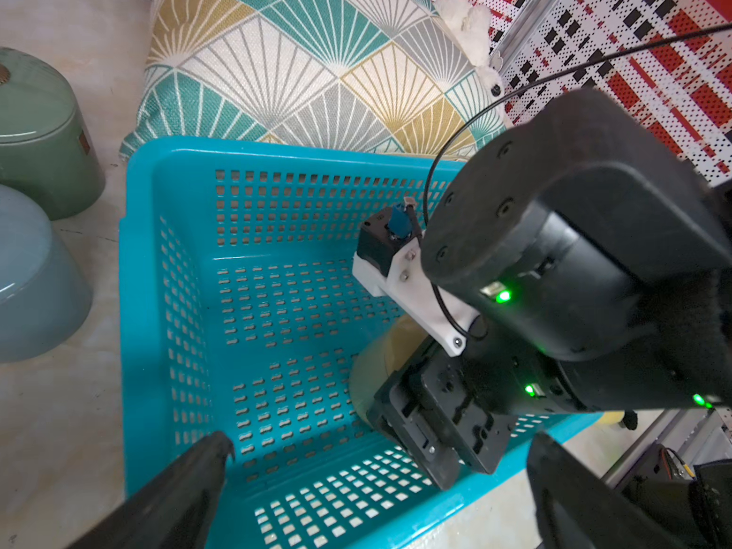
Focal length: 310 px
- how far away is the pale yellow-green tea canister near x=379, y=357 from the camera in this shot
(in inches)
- Somewhere near 9.8 inches.
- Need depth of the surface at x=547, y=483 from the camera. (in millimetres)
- Maybe 82 millimetres.
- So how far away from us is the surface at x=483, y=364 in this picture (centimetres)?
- I'd say 17.1 centimetres.
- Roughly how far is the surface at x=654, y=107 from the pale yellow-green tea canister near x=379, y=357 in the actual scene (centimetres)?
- roughly 67.6 centimetres
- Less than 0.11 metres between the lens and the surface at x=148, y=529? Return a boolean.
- true
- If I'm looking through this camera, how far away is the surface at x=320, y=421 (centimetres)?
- 27.5 centimetres, roughly.
